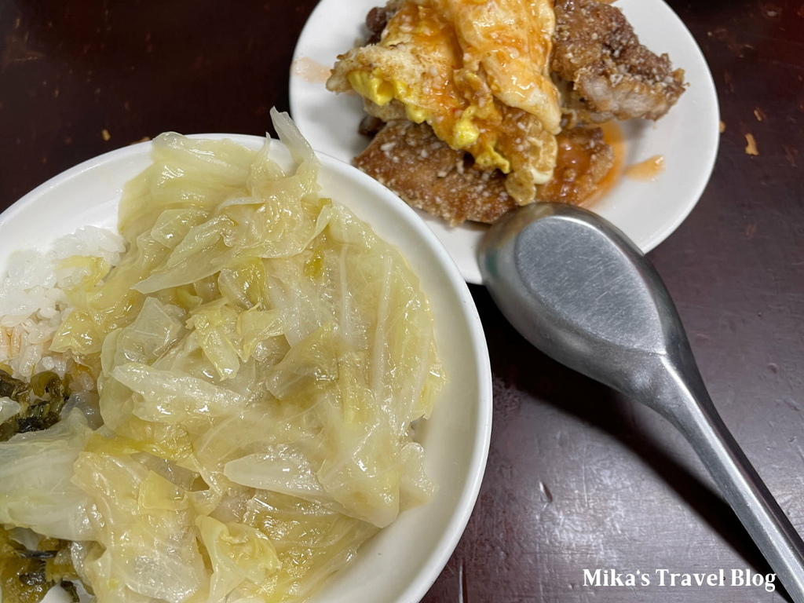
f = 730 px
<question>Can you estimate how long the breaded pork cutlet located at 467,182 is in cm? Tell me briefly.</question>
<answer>Along its longest axis, the breaded pork cutlet located at 467,182 measures 9.3 centimetres.</answer>
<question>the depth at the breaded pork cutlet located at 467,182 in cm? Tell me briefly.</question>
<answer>The camera is separated from the breaded pork cutlet located at 467,182 by 27.3 centimetres.</answer>
